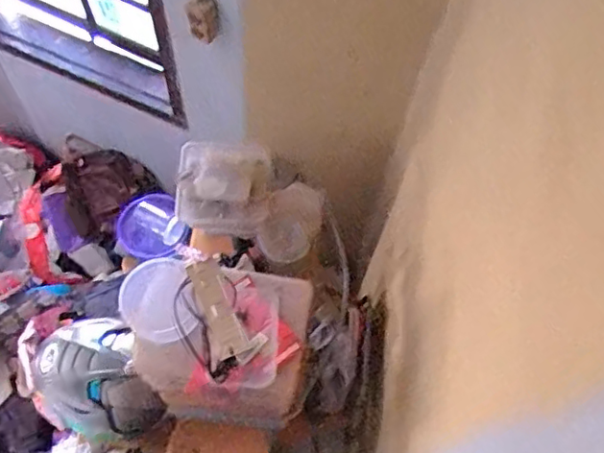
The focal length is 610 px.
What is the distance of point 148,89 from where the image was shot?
211.9 centimetres

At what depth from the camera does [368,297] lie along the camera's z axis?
6.374 ft

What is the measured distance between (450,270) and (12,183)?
197.5 centimetres

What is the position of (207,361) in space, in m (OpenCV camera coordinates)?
(-0.170, 0.244, 1.102)

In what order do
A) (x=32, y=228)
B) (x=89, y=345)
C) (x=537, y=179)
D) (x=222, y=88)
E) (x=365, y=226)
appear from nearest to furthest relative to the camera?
(x=537, y=179), (x=89, y=345), (x=222, y=88), (x=365, y=226), (x=32, y=228)

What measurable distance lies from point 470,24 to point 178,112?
1.20m

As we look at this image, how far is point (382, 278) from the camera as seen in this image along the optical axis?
1.86m

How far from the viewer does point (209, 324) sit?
1.11m

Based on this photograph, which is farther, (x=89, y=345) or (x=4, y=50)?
(x=4, y=50)

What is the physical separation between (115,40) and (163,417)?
1337 mm

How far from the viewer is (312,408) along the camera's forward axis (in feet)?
5.76

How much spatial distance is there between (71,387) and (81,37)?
1.26 metres

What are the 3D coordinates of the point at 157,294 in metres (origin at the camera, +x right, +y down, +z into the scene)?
(-0.266, 0.124, 1.118)

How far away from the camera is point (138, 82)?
2.13 m

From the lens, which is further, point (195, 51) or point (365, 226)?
point (365, 226)

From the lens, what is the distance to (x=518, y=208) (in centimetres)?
99.6

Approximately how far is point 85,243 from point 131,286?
1467 millimetres

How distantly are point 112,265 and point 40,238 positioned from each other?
31.5 cm

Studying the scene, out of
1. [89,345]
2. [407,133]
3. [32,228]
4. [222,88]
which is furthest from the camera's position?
[32,228]

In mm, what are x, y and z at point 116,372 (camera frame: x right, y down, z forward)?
(-387, 306, 1275)

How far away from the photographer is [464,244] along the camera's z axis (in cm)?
112.9

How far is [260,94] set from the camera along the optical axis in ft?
5.84

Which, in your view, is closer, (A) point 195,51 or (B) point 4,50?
(A) point 195,51
